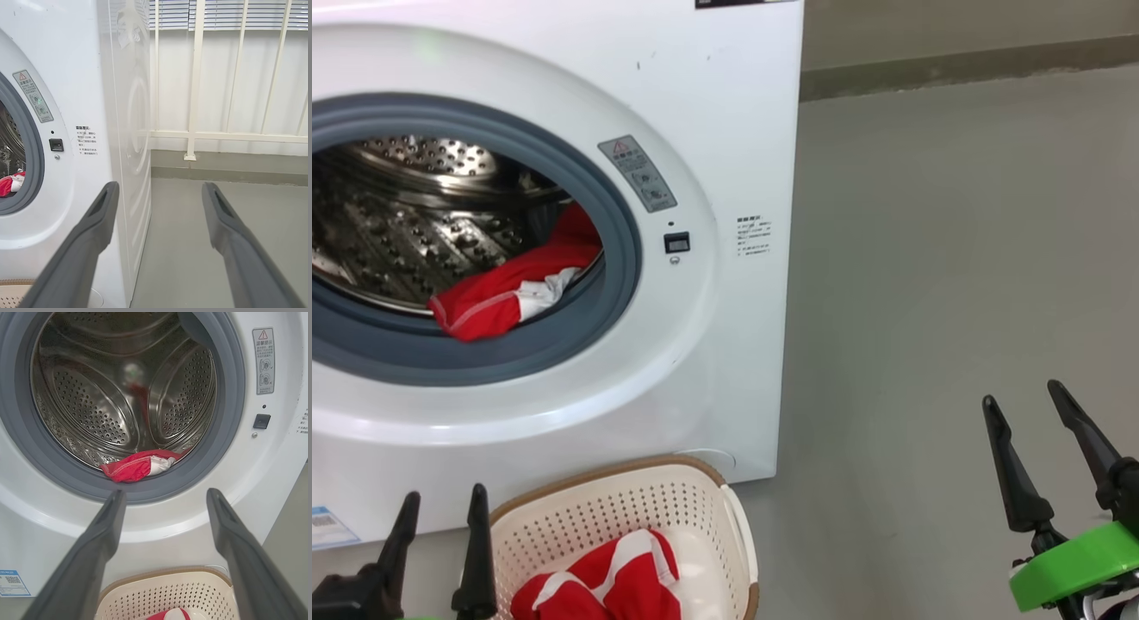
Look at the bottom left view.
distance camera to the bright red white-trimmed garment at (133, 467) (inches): 16
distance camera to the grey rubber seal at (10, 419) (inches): 11
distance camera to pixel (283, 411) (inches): 12
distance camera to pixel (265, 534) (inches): 16
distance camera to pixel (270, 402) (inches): 12
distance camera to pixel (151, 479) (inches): 16
